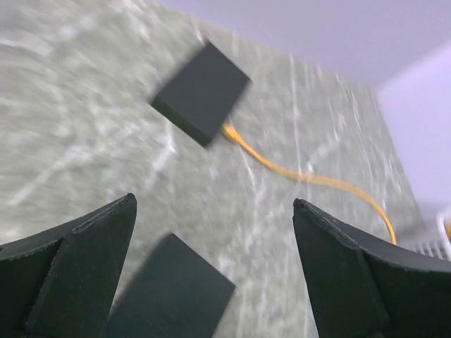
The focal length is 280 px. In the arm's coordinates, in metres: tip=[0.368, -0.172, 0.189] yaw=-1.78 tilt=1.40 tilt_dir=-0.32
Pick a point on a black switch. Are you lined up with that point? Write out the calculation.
Black switch: pixel (196, 100)
Going straight down, the gripper lands at: (128, 254)
Offset right in the picture ≈ 0.047 m
Offset up in the picture ≈ 0.206 m
Picture right, in the arm's axes = (cos(yaw), sin(yaw)) = (cos(-1.78), sin(-1.78)) = (-0.208, -0.978)
Picture up, in the arm's axes = (-sin(yaw), cos(yaw)) = (0.978, -0.208)
Move = offset right × picture right + offset up × picture up = 0.047 × (-0.208, -0.978) + 0.206 × (0.978, -0.208) = (0.192, -0.089) m
New position = tip + move = (0.368, -0.172) + (0.192, -0.089) = (0.560, -0.261) m
Length of the move = √(0.192² + (-0.089)²) = 0.212 m
Lined up (within 0.02 m)? 0.212 ≥ 0.02, so no
